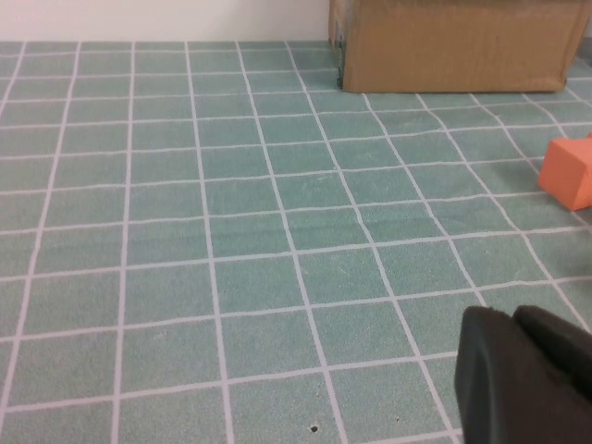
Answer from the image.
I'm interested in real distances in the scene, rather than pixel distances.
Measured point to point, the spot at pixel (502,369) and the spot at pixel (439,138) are 37.7 cm apart.
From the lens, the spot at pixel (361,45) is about 45.6 cm away.
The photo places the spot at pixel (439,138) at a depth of 43.9 cm.
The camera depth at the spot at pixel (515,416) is 6.9 cm.
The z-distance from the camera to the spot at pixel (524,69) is 48.3 cm.
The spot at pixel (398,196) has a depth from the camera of 38.0 cm.
